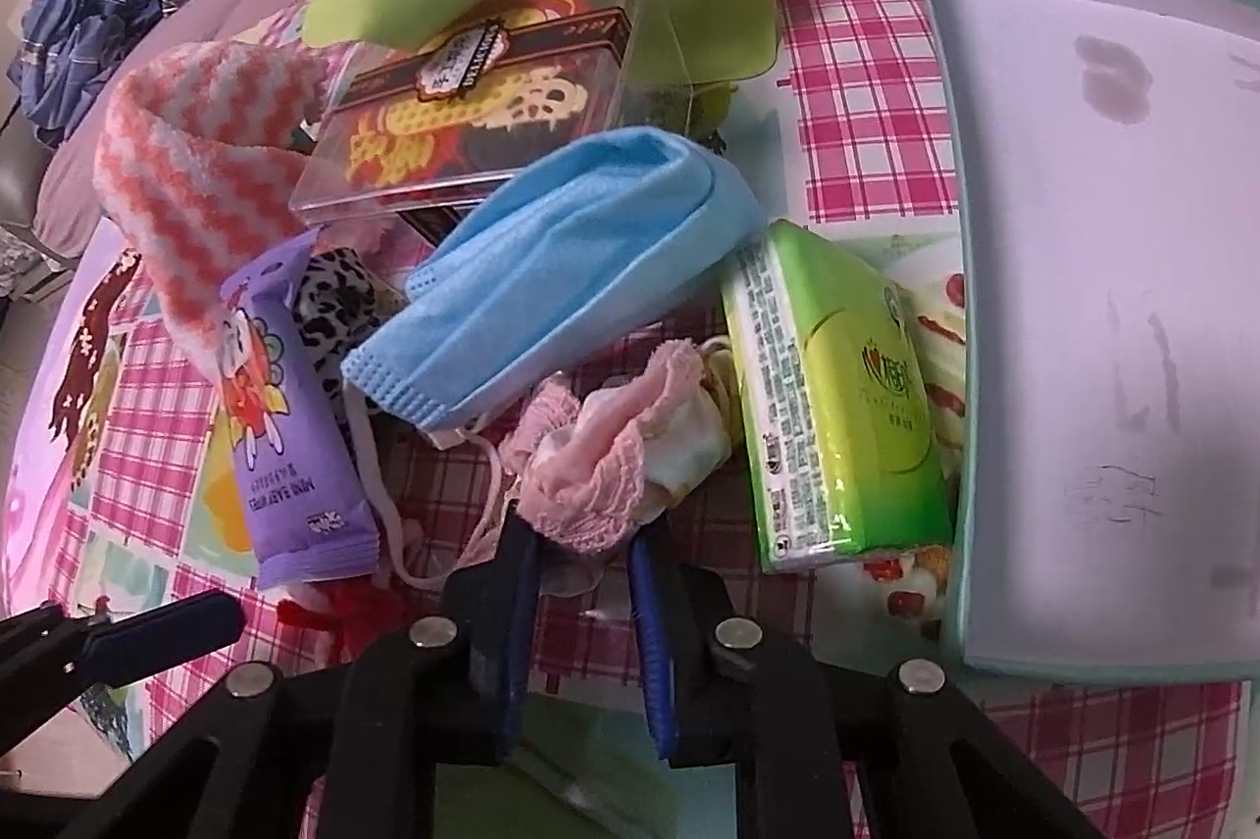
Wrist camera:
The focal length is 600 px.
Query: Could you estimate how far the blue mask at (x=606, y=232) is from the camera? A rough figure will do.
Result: 11 centimetres
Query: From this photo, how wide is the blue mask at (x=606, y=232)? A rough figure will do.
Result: 4 centimetres
